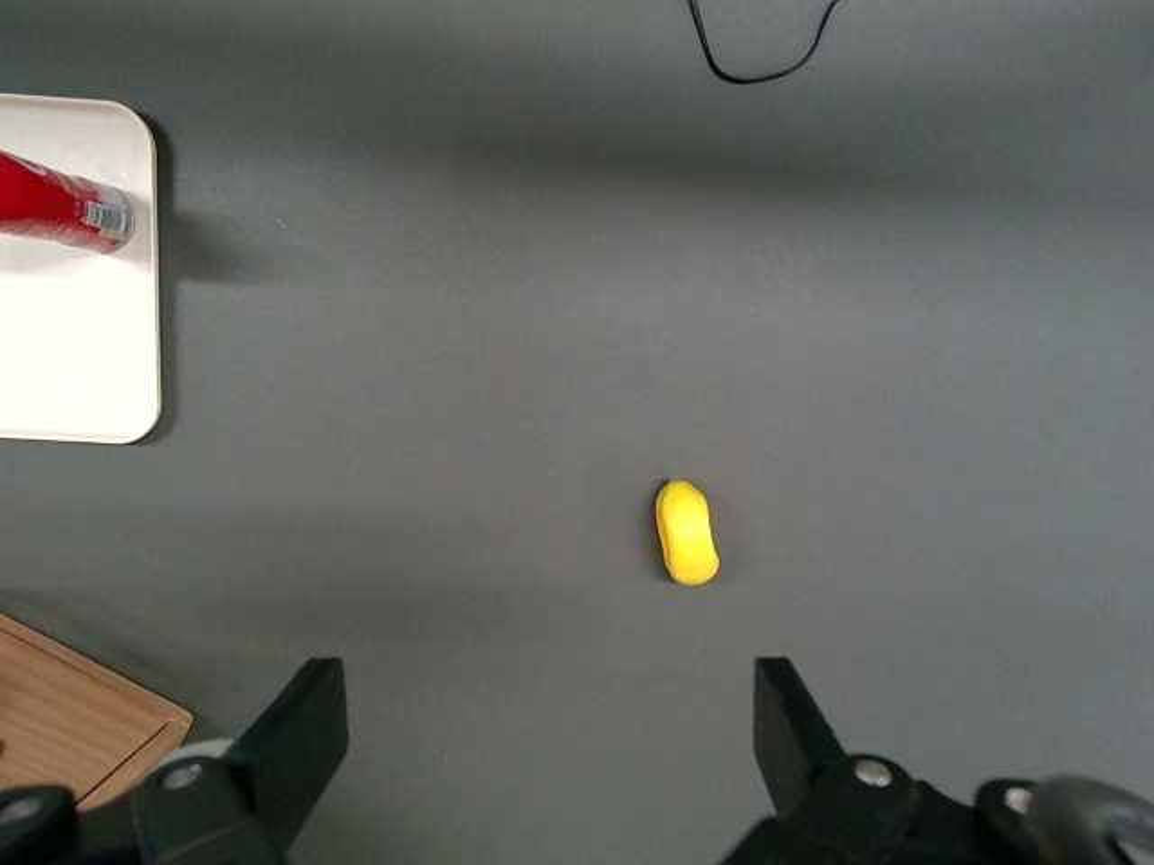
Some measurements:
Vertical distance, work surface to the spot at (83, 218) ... 5.6 cm
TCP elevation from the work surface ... 43.2 cm
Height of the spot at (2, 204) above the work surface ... 12.0 cm
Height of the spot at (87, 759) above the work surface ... 8.9 cm
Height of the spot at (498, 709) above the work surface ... 0.0 cm
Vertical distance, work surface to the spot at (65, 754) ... 9.4 cm
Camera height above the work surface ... 57.9 cm
